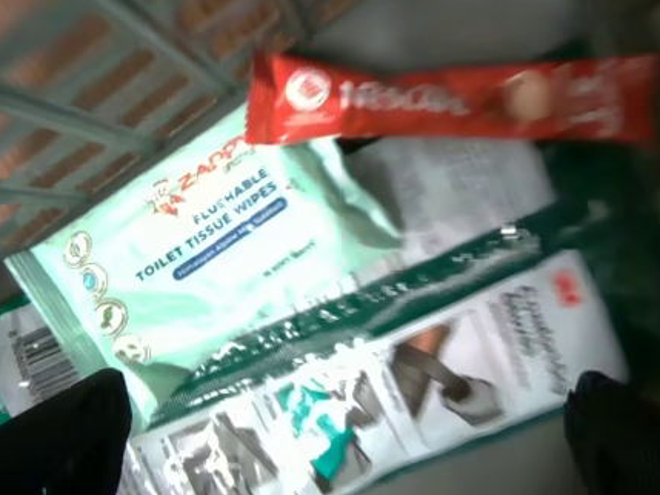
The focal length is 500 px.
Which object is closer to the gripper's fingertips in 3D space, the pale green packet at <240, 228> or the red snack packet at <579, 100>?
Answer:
pale green packet
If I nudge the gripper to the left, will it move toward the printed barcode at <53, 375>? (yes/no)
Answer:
yes
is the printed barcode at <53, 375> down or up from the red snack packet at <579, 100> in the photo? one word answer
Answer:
down
